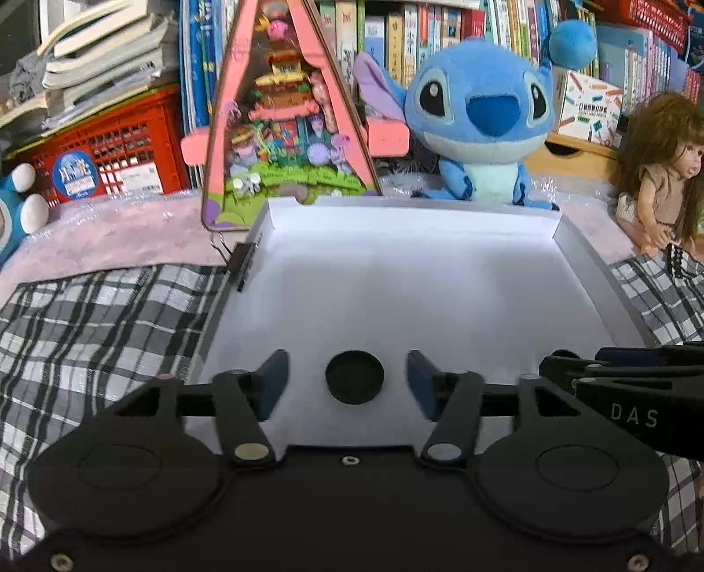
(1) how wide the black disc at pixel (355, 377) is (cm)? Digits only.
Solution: 3.4
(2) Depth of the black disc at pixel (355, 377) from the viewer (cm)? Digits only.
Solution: 18.1
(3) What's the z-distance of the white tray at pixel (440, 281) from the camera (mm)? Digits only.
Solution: 246
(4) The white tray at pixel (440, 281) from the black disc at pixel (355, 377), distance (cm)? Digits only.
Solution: 10.7
